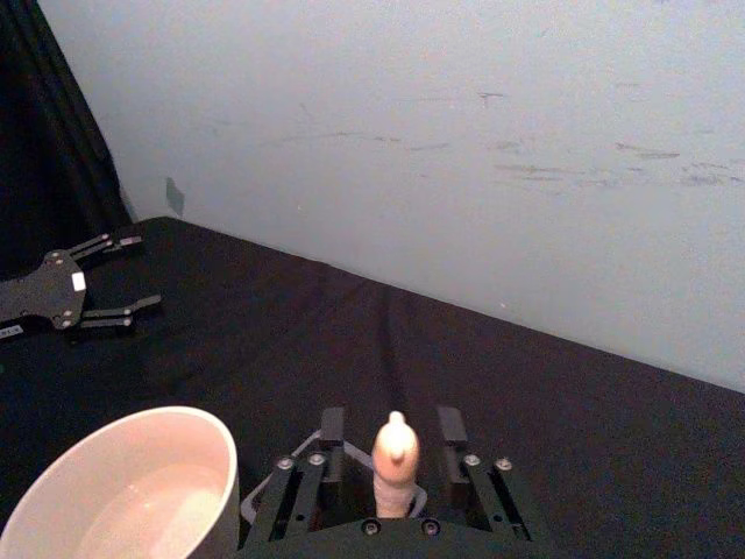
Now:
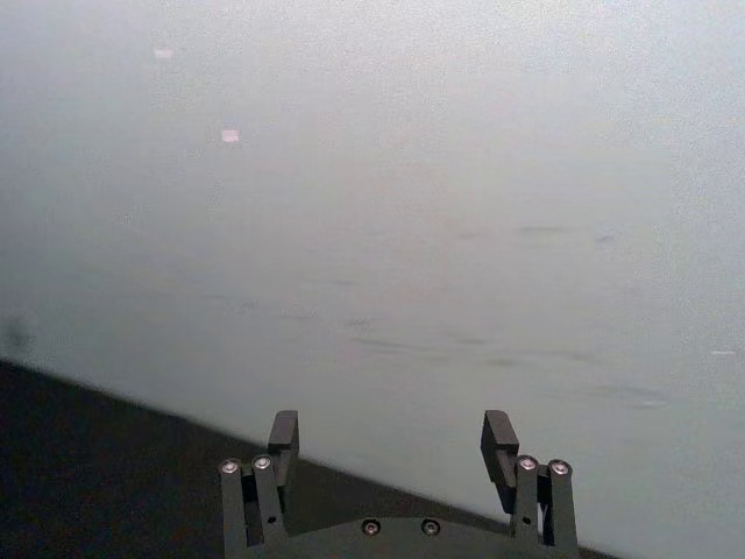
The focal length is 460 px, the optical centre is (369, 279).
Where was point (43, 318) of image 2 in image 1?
[194, 175]
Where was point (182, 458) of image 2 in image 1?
[325, 298]
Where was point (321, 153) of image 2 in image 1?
out of view
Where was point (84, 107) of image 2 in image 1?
out of view
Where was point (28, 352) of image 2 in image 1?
[188, 209]
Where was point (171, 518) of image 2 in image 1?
[319, 349]
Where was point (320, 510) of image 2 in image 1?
[463, 350]
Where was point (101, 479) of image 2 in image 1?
[256, 314]
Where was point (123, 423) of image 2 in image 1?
[271, 268]
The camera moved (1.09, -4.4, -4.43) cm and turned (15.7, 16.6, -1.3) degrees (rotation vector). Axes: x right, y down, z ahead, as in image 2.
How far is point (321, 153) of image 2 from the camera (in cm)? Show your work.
Match in image 1: out of view, so can't triangulate
Depth ~ 43.2 cm
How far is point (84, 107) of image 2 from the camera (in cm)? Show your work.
Match in image 1: out of view, so can't triangulate
Depth ~ 54.8 cm
